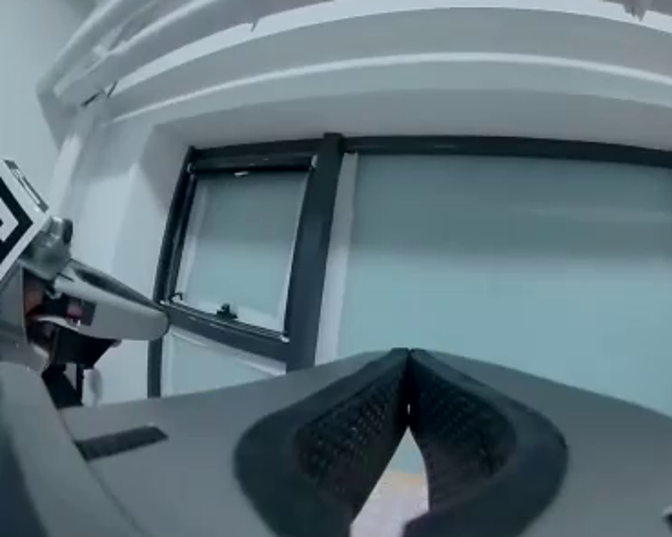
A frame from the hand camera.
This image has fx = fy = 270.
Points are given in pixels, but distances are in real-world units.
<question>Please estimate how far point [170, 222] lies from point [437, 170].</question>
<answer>The distance separating point [170, 222] and point [437, 170] is roughly 138.2 centimetres.</answer>
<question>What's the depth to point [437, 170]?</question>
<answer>The depth of point [437, 170] is 94.9 centimetres.</answer>
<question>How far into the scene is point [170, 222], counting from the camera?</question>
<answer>The distance from the camera to point [170, 222] comes out to 145.7 centimetres.</answer>
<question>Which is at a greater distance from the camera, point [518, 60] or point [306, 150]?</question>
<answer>Of point [518, 60] and point [306, 150], the camera is farther from point [306, 150].</answer>
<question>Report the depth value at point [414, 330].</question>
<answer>Along the camera's viewing axis, point [414, 330] is 96.7 centimetres out.</answer>
